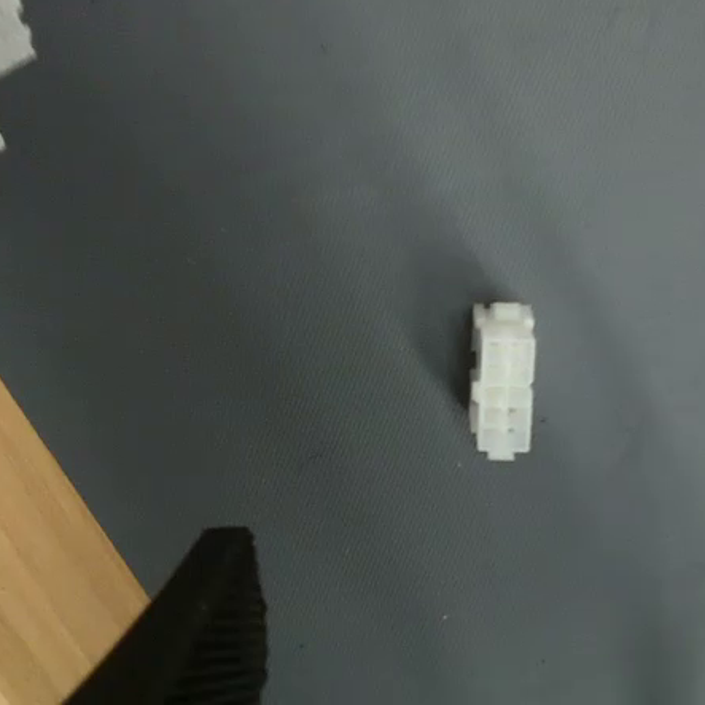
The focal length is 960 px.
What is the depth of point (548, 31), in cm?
18.1
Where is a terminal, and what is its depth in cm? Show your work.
Pixel: (506, 382)
Opposite edges: (502, 303), (502, 460)
Apparent size = 460 − 303 = 157 px
Physical size ≈ 2.9 cm
Distance = focal length × physical size / apparent size = 960 × 2.9 / 157 = 17.7 cm
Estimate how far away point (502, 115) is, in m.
0.184
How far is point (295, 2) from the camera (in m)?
0.180
